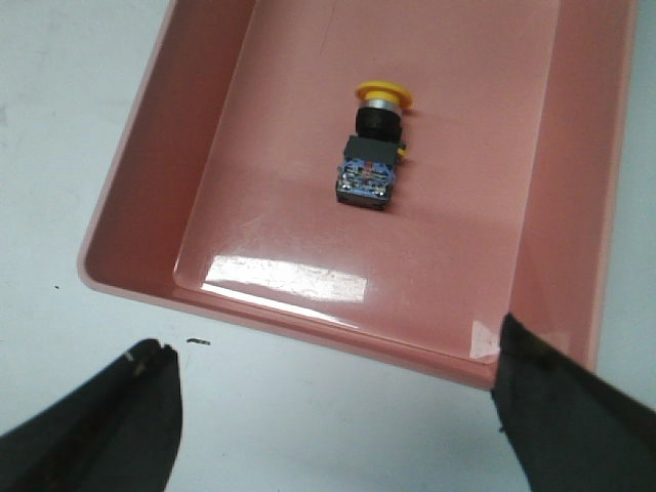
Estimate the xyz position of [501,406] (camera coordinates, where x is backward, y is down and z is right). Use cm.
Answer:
(-11.2, 3.8, 3.9)

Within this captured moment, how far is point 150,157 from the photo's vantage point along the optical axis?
272 millimetres

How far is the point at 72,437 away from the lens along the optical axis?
0.247ft

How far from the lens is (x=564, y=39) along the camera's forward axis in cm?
34.0

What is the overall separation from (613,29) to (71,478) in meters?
0.310

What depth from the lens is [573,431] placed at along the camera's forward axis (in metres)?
0.083

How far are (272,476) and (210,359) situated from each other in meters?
0.081

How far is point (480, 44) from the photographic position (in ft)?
1.182

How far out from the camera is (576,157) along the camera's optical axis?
27.8 centimetres

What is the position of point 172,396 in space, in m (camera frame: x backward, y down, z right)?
(-0.111, 0.036, -0.033)

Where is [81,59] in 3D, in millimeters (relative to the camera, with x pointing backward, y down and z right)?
(-369, -126, -177)

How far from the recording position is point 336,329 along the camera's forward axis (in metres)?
0.320

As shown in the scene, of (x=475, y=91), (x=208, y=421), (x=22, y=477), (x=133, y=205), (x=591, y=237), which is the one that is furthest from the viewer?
(x=475, y=91)

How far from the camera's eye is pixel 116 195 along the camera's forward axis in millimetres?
249

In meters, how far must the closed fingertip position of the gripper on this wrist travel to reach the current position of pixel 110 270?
0.178

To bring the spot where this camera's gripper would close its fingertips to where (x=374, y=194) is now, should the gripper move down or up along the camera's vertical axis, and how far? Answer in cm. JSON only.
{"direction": "up", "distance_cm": 5.7}

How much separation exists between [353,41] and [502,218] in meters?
0.163

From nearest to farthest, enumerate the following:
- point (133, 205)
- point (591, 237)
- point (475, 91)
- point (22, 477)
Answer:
point (22, 477), point (591, 237), point (133, 205), point (475, 91)

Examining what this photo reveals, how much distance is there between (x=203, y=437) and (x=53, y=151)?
220mm

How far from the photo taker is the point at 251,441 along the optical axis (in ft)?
1.038

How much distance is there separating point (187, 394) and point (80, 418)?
258 mm

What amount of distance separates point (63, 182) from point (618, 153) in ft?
1.109

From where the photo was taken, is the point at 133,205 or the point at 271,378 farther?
the point at 271,378

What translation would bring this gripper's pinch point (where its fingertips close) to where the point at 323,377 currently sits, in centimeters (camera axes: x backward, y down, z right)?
(-20.4, 5.9, -0.4)

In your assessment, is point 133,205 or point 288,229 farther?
point 288,229

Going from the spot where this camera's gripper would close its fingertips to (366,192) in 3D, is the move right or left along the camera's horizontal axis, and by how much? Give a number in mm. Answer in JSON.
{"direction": "right", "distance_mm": 23}

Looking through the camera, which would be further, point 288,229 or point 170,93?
point 288,229
